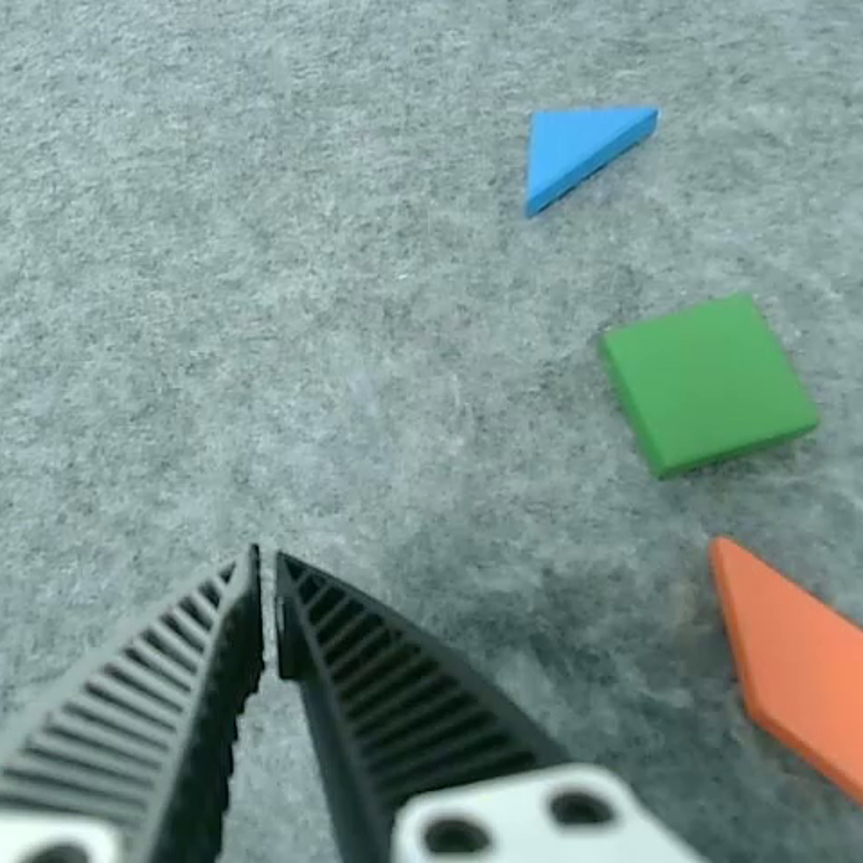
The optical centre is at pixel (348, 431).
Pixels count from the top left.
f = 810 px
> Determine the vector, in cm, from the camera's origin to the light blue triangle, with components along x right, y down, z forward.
[6.4, -8.0, 22.7]
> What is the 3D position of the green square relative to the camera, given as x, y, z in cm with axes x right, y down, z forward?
[8.1, -1.1, 18.3]
